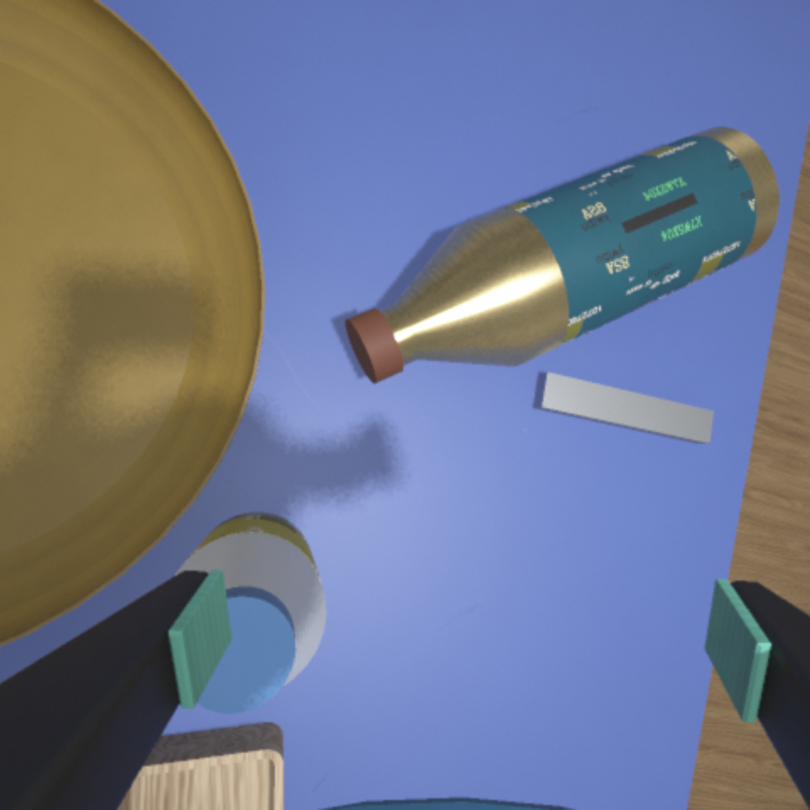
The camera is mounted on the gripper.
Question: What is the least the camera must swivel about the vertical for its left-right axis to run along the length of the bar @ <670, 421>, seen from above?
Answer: about 11°

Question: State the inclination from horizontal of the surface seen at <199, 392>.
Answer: about 24°

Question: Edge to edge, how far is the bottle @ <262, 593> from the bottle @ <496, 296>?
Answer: about 0.070 m

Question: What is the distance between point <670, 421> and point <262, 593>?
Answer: about 0.234 m

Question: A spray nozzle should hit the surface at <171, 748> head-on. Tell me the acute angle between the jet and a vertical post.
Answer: about 90°

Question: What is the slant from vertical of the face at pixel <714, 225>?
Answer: about 67°

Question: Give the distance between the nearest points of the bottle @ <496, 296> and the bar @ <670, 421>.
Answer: about 0.016 m

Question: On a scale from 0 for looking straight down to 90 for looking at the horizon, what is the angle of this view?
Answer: about 12°

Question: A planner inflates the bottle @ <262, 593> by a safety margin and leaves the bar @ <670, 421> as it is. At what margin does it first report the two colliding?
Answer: about 0.130 m

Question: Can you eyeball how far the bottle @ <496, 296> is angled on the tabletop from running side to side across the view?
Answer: about 25°

